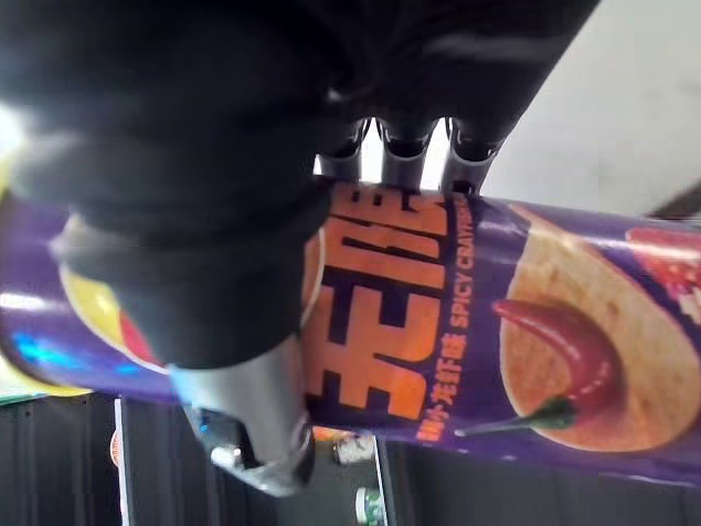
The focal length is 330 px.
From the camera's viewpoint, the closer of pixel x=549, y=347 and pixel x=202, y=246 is pixel x=202, y=246.
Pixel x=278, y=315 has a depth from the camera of 65mm.
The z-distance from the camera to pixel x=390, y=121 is 80mm.
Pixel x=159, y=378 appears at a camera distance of 89mm.
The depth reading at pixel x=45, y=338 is 85mm.
